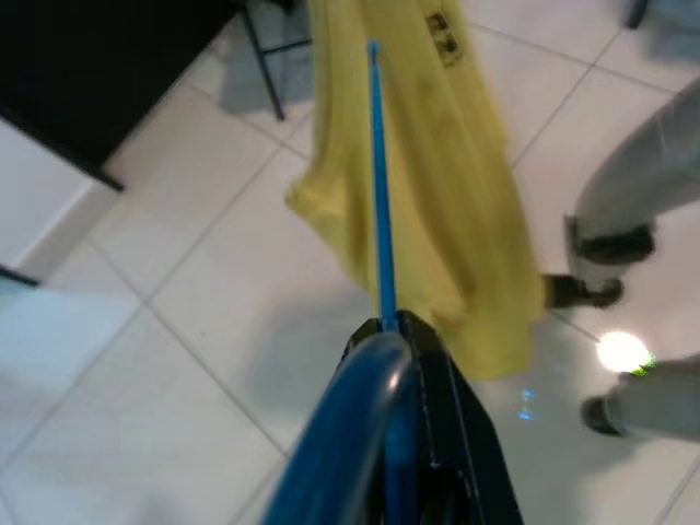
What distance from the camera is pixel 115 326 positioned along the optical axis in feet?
3.51

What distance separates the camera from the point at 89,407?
1.01m

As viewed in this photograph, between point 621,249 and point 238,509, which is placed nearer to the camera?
point 621,249

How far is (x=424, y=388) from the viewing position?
7.7cm

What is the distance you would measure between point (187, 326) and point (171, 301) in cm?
8.4

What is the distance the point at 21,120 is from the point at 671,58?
1.40m

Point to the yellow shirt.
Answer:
(436, 164)

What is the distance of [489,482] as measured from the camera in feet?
0.21

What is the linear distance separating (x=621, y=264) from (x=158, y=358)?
0.93m

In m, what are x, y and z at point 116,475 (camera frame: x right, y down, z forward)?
(-0.492, 0.452, 0.928)

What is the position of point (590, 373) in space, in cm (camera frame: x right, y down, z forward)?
(42.0, 19.7, 76.7)

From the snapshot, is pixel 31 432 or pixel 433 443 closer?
pixel 433 443

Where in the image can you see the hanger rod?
(378,186)

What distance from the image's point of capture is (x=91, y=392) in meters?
1.02

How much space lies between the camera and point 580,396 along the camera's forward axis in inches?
29.84

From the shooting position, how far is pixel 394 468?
0.213 feet

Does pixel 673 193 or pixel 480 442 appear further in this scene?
pixel 673 193

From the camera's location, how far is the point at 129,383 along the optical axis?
39.37 inches

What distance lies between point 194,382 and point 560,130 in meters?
0.96
